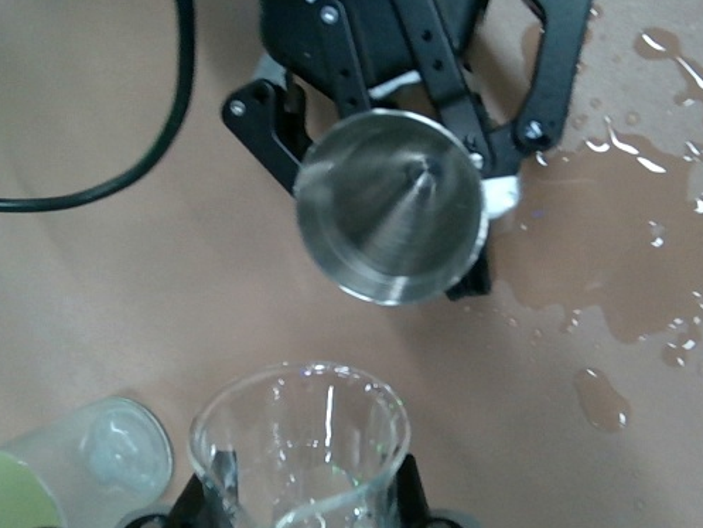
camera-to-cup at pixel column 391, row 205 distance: 166 millimetres.
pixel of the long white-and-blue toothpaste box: Not in the image.
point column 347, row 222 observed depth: 165 millimetres.
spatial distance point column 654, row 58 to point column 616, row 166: 44 millimetres.
